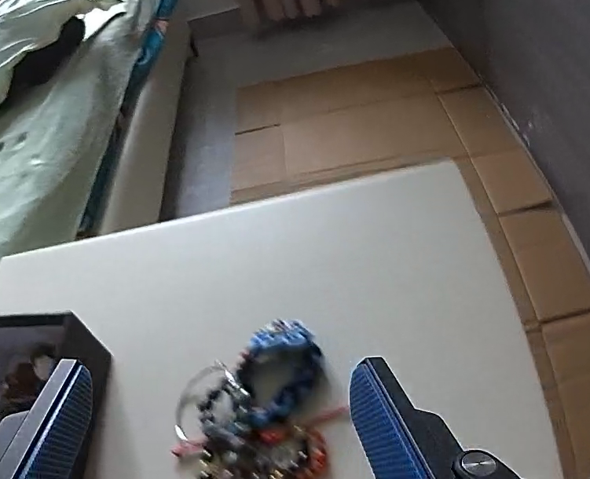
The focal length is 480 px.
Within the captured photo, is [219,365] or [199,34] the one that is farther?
[199,34]

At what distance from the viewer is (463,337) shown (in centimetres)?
27.1

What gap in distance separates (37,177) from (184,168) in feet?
2.163

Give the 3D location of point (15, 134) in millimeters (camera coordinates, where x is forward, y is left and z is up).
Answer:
(614, 405, 158)

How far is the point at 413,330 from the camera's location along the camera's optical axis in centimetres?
28.3

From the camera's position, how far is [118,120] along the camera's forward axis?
0.853 m

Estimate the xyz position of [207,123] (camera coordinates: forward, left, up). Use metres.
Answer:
(1.310, 0.238, 0.324)

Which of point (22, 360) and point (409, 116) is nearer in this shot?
point (22, 360)

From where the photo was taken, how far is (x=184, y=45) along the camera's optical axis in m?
1.410

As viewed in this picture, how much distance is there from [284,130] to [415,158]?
0.353 m

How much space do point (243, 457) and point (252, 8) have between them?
1568 mm

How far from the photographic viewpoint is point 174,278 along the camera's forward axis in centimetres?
35.6

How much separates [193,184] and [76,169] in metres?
0.533

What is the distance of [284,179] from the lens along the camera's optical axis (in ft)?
3.528

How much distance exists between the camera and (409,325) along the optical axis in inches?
11.26

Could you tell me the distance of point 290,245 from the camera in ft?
1.156

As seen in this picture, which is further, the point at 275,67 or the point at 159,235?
the point at 275,67

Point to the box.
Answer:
(96, 393)
